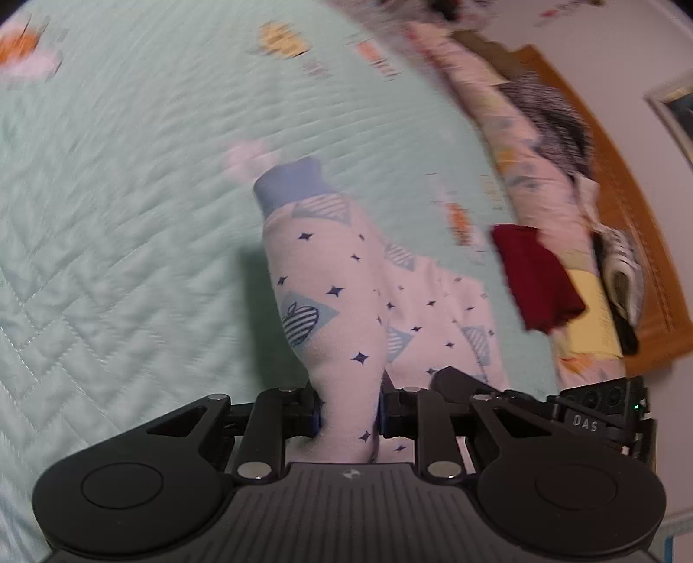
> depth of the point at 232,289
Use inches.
6.6 in
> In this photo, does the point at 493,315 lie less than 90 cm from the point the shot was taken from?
yep
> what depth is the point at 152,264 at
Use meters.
0.139 m
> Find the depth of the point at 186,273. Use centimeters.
15.2 cm
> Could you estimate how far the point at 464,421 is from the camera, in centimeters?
8.6 cm
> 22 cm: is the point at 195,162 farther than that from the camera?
nope
